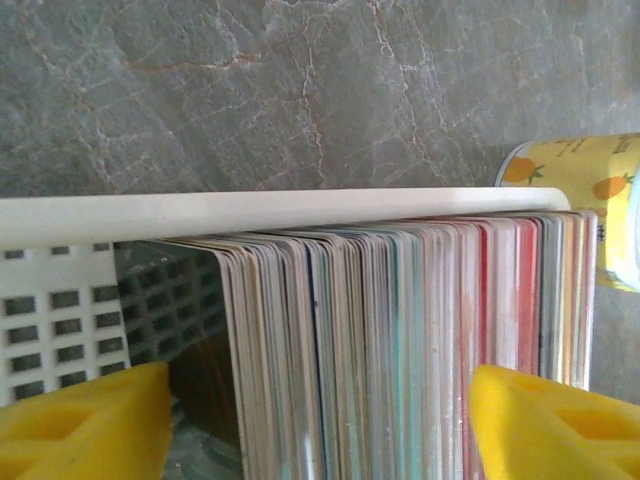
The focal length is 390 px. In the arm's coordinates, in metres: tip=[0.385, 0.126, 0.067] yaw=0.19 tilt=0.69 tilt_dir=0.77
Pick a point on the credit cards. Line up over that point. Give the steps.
Credit cards: pixel (400, 340)
Going straight down, the gripper lands at: (325, 383)
Error right in the image ≈ 0.017 m
Error up in the image ≈ 0.010 m
Image right, in the arm's axes = (cos(yaw), sin(yaw)) = (cos(0.19), sin(0.19)) = (0.982, 0.189)
Image up, in the arm's axes = (-sin(yaw), cos(yaw)) = (-0.189, 0.982)
Move = error right · image right + error up · image up = 0.017 · (0.982, 0.189) + 0.010 · (-0.189, 0.982) = (0.015, 0.013) m
Goal = tip + move = (0.385, 0.126) + (0.015, 0.013) = (0.400, 0.139) m
Distance to move = √(0.015² + 0.013²) = 0.01985 m
Lined up before moving (within 0.02 m)? 0.01985 < 0.02, so yes
